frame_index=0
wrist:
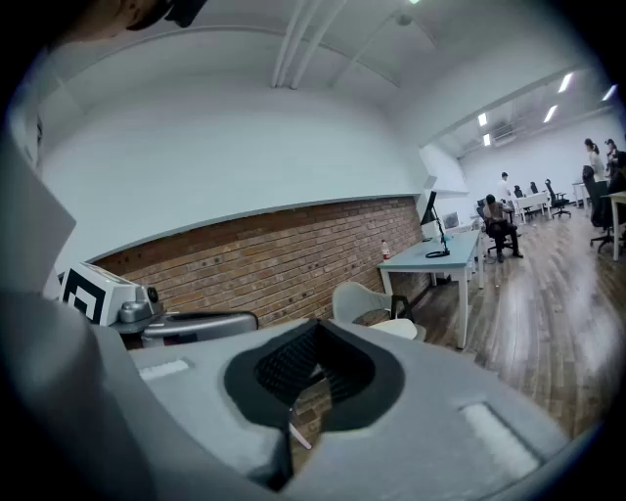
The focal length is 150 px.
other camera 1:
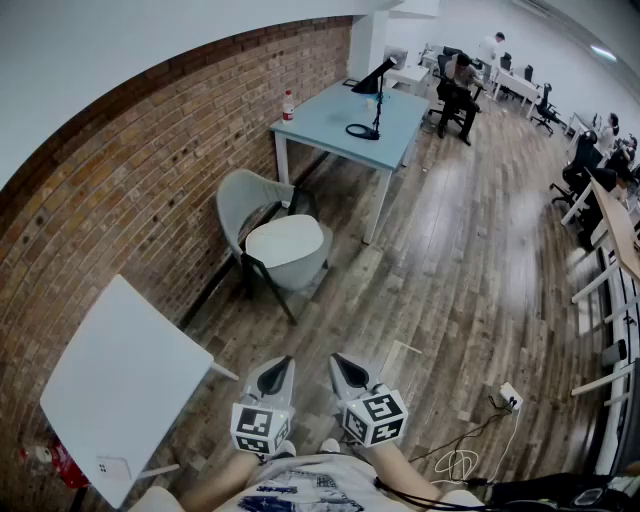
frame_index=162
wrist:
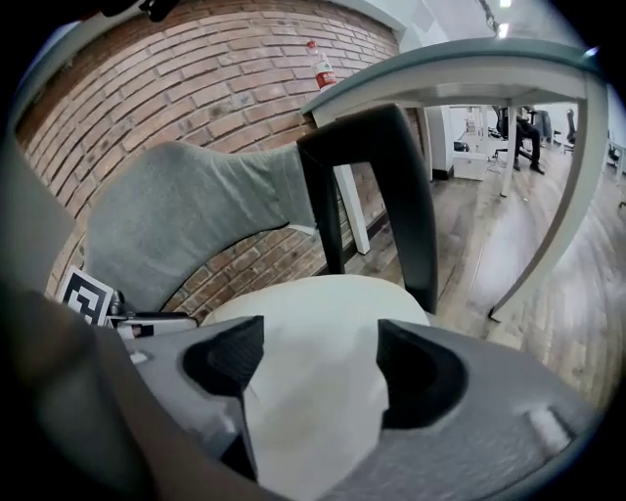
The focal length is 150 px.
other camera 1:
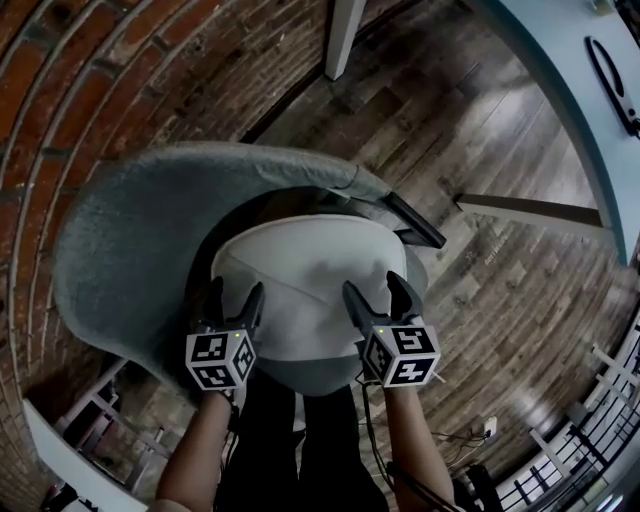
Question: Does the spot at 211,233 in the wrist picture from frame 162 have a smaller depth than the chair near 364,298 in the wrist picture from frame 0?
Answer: Yes

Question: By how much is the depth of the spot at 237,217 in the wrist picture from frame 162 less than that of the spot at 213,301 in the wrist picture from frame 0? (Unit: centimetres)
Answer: 55 cm

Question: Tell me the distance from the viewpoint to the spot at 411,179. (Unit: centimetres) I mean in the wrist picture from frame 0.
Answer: Approx. 178 cm

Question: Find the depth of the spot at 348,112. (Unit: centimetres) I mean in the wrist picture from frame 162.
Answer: Approx. 35 cm

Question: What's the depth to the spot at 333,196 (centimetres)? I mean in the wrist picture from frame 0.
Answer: Approx. 111 cm

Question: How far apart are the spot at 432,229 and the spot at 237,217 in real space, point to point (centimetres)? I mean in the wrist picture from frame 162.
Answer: Approx. 27 cm

